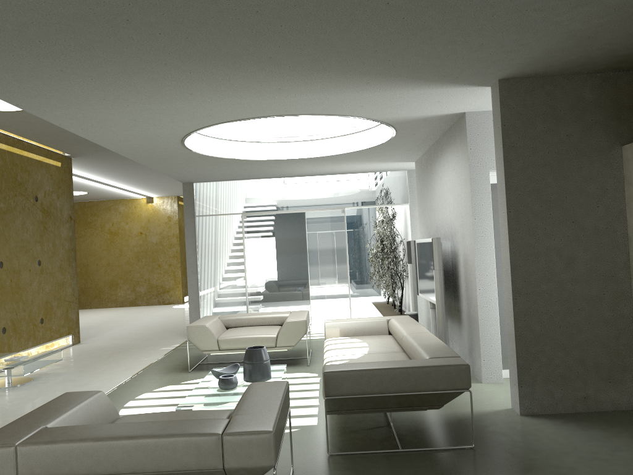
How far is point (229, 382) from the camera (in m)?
4.912
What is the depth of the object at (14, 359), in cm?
654.9
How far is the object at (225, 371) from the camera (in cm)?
535.4
